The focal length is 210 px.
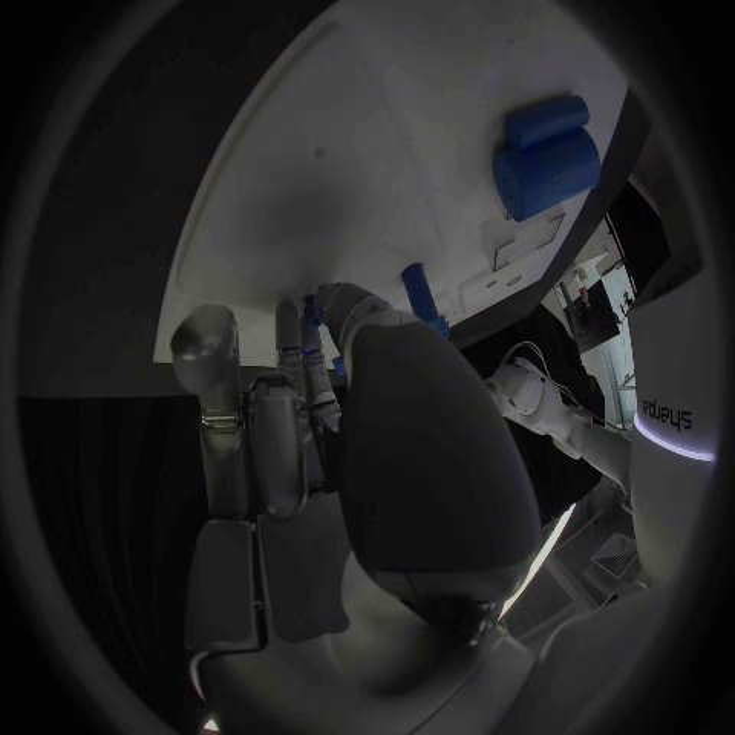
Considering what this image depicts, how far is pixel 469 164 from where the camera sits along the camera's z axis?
7.8 cm

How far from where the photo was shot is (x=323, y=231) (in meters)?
0.090

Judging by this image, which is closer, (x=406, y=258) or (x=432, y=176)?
(x=432, y=176)

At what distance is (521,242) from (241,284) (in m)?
0.199

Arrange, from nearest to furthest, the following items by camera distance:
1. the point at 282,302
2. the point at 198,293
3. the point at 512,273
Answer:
the point at 198,293 → the point at 282,302 → the point at 512,273

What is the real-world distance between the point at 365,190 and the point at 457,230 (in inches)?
3.23

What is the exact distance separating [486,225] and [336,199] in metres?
0.118

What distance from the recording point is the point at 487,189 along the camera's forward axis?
0.095 meters

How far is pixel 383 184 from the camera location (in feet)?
0.257

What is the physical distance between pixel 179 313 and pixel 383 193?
0.140 metres

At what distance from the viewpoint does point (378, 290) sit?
0.153 m

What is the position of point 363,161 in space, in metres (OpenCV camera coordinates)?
(0.000, -0.066, 0.067)

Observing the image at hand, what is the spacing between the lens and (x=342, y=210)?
8.4cm

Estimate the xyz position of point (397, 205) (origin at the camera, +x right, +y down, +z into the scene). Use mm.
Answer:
(18, -65, 91)

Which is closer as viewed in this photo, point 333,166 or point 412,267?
point 333,166

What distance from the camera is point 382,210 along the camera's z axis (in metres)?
0.091

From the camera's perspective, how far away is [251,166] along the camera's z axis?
0.169 feet

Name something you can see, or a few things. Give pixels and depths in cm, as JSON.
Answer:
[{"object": "board", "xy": [383, 138], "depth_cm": 6.0}, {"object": "slanted peg", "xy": [415, 290], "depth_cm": 13.4}]
